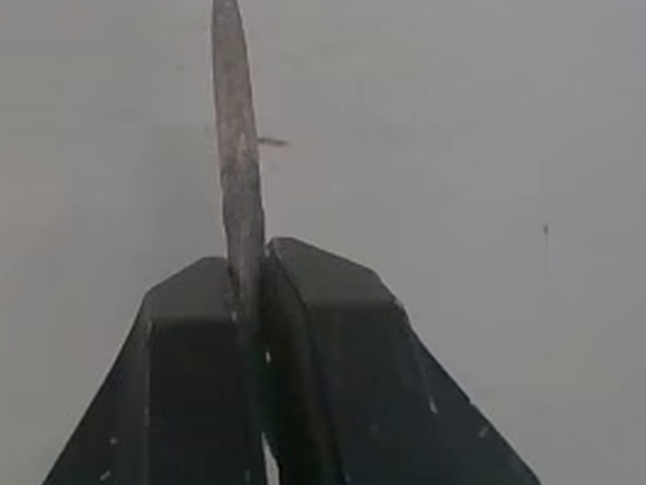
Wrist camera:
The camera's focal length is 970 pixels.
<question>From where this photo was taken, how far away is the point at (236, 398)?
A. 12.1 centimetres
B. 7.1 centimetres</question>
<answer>B</answer>
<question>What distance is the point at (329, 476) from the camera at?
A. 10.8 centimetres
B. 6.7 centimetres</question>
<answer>B</answer>
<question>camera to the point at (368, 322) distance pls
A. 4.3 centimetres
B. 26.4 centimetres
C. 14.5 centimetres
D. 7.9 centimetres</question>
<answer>D</answer>
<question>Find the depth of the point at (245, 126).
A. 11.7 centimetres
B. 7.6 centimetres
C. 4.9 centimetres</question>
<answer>A</answer>
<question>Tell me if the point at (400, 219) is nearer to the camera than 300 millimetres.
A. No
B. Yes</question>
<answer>B</answer>
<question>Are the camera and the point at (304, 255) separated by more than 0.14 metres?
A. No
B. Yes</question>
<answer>A</answer>
